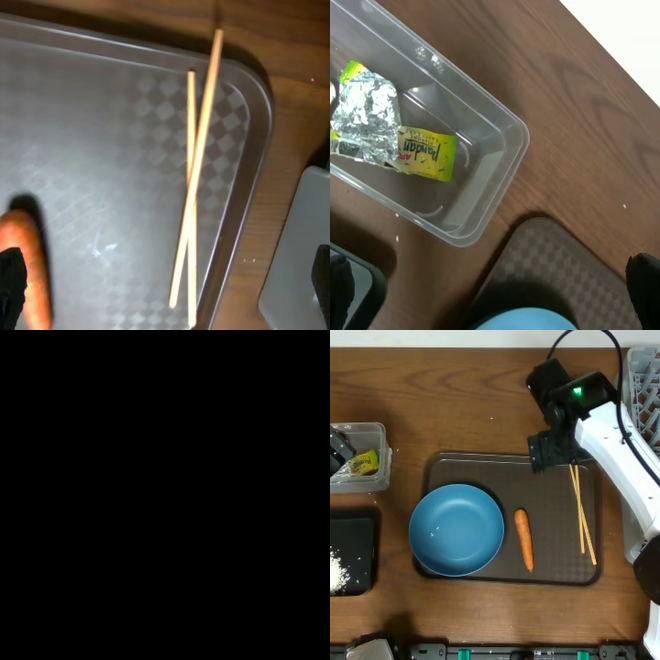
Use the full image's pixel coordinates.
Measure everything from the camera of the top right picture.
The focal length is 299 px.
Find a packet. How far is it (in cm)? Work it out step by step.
Location: (425, 153)
Edge pixels: (397, 148), (454, 159)
Span in the image = sqrt((454 - 397)^2 + (159 - 148)^2) = 58 px
Real span ≈ 6.4 cm
Distance = focal length * real span / span in the image = 299 * 6.4 / 58 = 33.0 cm
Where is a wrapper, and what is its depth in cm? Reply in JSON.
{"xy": [367, 124], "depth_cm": 29.8}
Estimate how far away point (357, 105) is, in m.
0.293
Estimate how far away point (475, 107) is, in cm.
30.1
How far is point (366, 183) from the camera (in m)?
0.309
